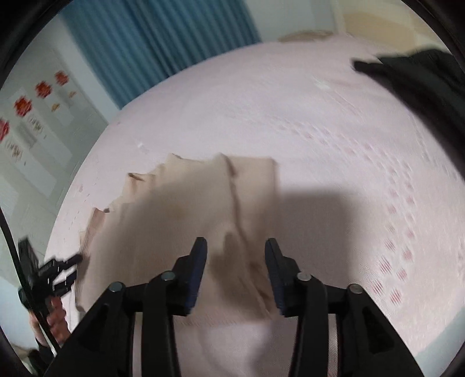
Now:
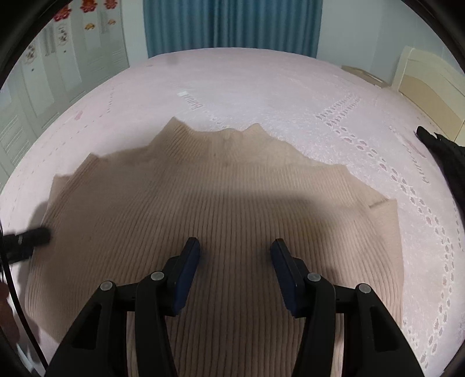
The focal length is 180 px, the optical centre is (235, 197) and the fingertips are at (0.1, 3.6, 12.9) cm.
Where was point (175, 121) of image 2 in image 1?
[128, 175]
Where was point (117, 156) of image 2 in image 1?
[112, 206]
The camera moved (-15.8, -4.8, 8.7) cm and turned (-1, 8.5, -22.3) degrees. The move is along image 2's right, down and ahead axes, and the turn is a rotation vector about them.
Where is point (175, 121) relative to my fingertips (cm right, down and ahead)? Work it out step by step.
Same point in image 1: (128, 175)
Lens distortion: too large to triangulate
Depth ≈ 19.8 cm
Right of the camera ≈ -7.4 cm
Down from the camera ≈ -9.4 cm
Offset = (right, down, depth) - fingertips = (-7.4, -9.4, 19.8) - (0.1, 3.6, 12.9) = (-7.5, -13.0, 6.9) cm
Would the fingertips close on that exact spot? no
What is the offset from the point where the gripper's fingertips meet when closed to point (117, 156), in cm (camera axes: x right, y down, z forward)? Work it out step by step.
Same point in image 1: (112, 206)
Lens distortion: too large to triangulate
Depth ≈ 18.6 cm
Right of the camera ≈ -14.9 cm
Down from the camera ≈ -5.2 cm
Offset = (right, down, depth) - fingertips = (-14.9, -5.2, 18.6) - (0.1, 3.6, 12.9) = (-15.0, -8.8, 5.7) cm
Would the fingertips close on that exact spot? no
